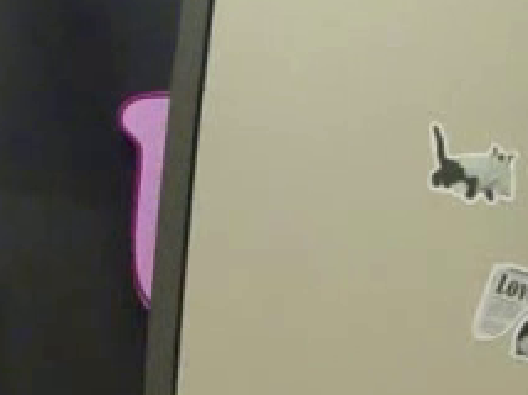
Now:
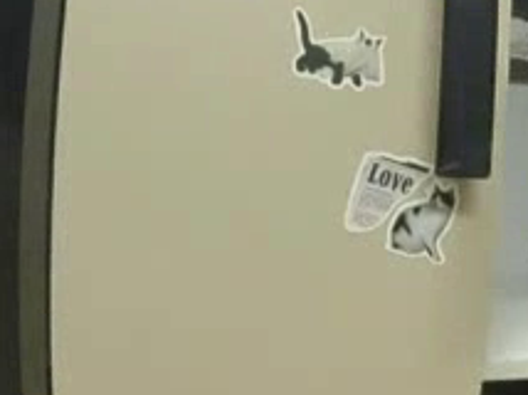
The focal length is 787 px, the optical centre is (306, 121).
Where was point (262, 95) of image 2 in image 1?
[397, 206]
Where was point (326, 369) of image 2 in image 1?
out of view
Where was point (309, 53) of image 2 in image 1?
[444, 167]
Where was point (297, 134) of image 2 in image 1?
[429, 245]
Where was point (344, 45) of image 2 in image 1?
[478, 161]
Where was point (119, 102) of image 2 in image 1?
[254, 209]
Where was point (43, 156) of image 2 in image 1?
[173, 261]
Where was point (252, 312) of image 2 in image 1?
out of view
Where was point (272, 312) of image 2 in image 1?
out of view
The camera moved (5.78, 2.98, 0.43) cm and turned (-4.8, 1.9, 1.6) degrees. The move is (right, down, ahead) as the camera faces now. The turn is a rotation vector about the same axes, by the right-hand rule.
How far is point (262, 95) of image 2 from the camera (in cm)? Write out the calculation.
In image 1: (397, 206)
Lens distortion: too large to triangulate
Depth by eye ≈ 41.1 cm
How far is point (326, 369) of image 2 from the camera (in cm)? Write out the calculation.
In image 1: out of view, so can't triangulate
Depth by eye ≈ 42.7 cm
